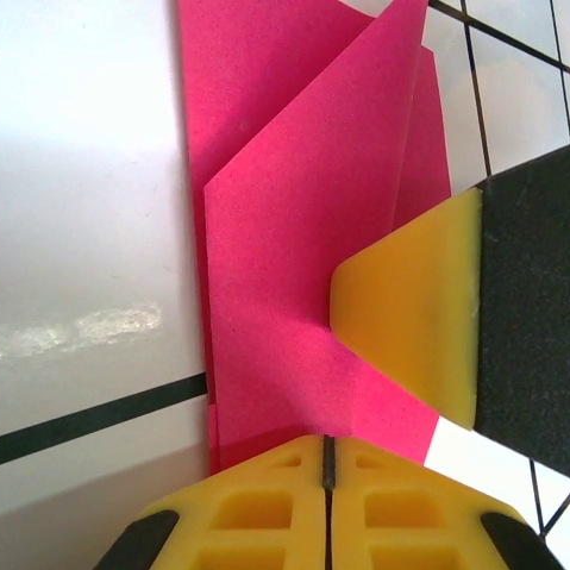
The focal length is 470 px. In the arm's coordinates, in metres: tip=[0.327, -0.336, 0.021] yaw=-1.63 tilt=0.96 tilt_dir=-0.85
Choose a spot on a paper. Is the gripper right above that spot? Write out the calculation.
Paper: at (313, 107)
Going straight down, the gripper lands at: (329, 459)
Error right in the image: about -0.002 m
Error up in the image: about 0.076 m
Image right, in the arm's axes = (cos(yaw), sin(yaw)) = (cos(-1.63), sin(-1.63)) = (-0.059, -0.998)
Image up, in the arm's axes = (-sin(yaw), cos(yaw)) = (0.998, -0.059)
Move = error right * image right + error up * image up = -0.002 * (-0.059, -0.998) + 0.076 * (0.998, -0.059) = (0.076, -0.002) m
New position = tip + move = (0.327, -0.336) + (0.076, -0.002) = (0.403, -0.338) m
Distance to move = sqrt(0.076^2 + (-0.002)^2) = 0.076 m
Lined up (within 0.02 m)? 0.076 >= 0.02, so no
